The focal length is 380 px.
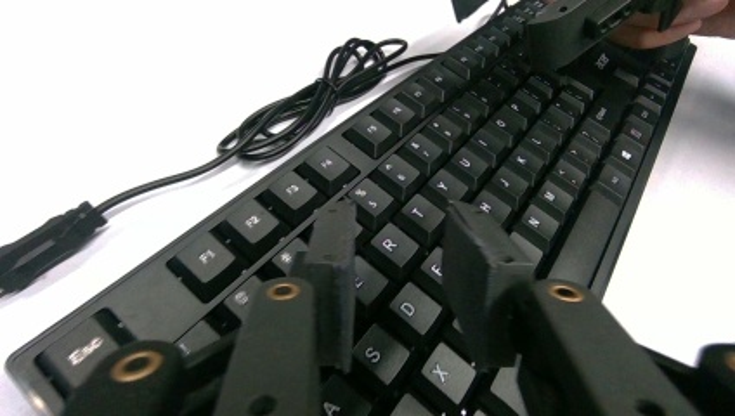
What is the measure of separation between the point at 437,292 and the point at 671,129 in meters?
0.224

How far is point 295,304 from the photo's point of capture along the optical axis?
0.065m

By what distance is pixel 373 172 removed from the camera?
0.155m

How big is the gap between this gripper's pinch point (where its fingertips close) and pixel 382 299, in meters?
0.026

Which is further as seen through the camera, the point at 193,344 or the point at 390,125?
the point at 390,125

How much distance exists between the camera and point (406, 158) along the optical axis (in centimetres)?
16.3

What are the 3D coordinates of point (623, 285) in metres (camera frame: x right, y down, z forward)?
(0.114, 0.034, 0.166)

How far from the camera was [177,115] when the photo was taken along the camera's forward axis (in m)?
0.180

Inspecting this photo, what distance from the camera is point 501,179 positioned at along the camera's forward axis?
164mm

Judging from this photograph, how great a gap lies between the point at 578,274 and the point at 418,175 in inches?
2.86

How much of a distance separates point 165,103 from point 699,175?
29.9 centimetres

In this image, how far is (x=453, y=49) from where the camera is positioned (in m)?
0.223

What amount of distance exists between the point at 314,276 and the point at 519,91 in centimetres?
18.2

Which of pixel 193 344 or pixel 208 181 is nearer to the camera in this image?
pixel 193 344

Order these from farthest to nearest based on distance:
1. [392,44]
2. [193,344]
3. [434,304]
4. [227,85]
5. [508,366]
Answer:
[392,44] > [227,85] > [434,304] > [193,344] > [508,366]

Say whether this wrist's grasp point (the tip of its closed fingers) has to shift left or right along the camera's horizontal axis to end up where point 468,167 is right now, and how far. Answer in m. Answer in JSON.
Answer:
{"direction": "right", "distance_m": 0.035}

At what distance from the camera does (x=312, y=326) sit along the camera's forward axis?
0.060m

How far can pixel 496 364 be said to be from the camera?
0.077m

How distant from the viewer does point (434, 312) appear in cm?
12.3

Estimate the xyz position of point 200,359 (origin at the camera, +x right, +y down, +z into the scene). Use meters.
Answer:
(-0.028, 0.026, 0.063)

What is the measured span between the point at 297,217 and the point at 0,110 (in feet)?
0.474

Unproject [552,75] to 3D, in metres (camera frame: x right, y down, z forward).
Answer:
(0.110, -0.080, 0.224)

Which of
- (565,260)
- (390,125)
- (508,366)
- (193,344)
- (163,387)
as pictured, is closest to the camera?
(163,387)

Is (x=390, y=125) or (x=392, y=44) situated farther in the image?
(x=392, y=44)

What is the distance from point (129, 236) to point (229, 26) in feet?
0.499

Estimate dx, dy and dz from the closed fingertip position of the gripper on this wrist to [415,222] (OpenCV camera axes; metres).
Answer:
(0.008, -0.002, 0.029)

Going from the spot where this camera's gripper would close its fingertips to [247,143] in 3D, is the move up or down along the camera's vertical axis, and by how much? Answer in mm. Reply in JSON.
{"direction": "up", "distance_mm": 36}
